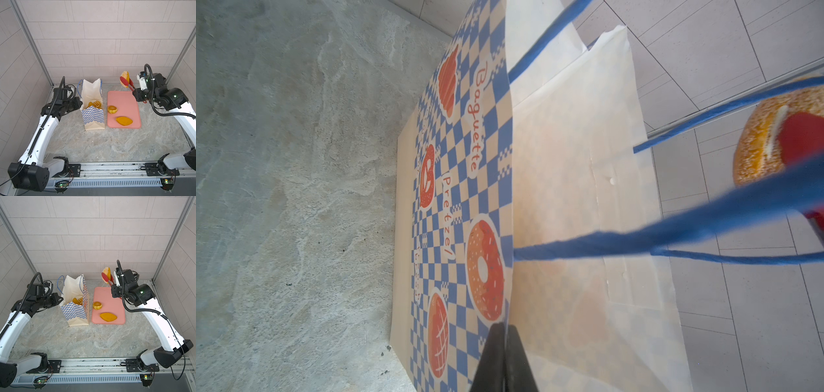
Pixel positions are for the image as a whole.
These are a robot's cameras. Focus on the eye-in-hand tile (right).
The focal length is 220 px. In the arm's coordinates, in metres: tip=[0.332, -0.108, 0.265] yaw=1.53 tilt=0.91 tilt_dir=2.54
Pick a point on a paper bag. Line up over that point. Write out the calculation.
Paper bag: at (467, 170)
Going straight down, the gripper lands at: (467, 316)
Offset right in the picture ≈ -0.009 m
Offset up in the picture ≈ 0.074 m
Picture right, in the arm's axes = (cos(yaw), sin(yaw)) = (cos(1.53), sin(1.53)) = (0.041, 0.999)
Picture up, in the arm's axes = (-sin(yaw), cos(yaw)) = (-0.999, 0.041)
Move = offset right × picture right + offset up × picture up = -0.009 × (0.041, 0.999) + 0.074 × (-0.999, 0.041) = (-0.074, -0.006) m
New position = tip + move = (0.332, -0.108) + (-0.074, -0.006) = (0.258, -0.114) m
Distance to move = √((-0.074)² + (-0.006)²) = 0.074 m
Already lined up (within 0.02 m)? 0.074 ≥ 0.02, so no
